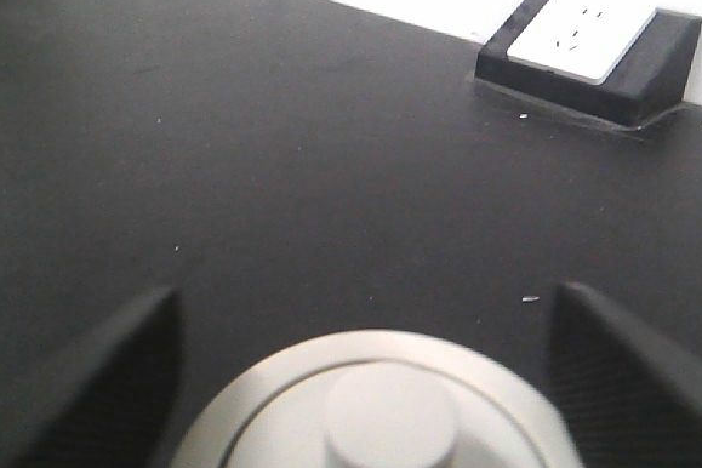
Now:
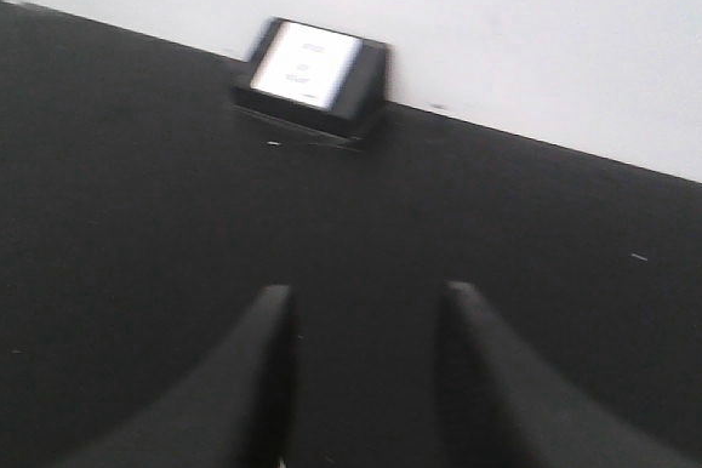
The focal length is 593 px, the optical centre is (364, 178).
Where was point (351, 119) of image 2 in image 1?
[636, 98]
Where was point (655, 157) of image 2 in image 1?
out of view
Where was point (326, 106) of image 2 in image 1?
[603, 79]
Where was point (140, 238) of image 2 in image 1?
[343, 176]
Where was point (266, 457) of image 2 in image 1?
on the gripper
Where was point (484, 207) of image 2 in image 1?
out of view
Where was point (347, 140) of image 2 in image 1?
[626, 128]
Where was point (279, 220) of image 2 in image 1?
[526, 191]
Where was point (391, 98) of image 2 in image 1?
[688, 97]
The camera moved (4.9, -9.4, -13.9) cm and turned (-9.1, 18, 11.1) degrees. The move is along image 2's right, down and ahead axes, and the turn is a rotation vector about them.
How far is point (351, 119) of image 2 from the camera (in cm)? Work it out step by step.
In image 1: (636, 98)
Lens distortion: small
Corrected for the turn = (636, 98) rotated by (9.1, -18, -11.1) degrees = (412, -22)
Shift in y = -22 - 119 = -141 px
Pixels from centre = -22 - 178 = -200 px
Depth = (focal length * move down - pixels from centre * move ahead) / shift = (593 * (-9.4) - (-200) * (-13.9)) / (-141) = (-5574.2 - 2780) / (-141) = -8354.2 / (-141) = 59.2 cm
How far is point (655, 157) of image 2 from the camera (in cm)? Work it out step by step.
In image 1: out of view, so can't triangulate
Depth: about 56.9 cm
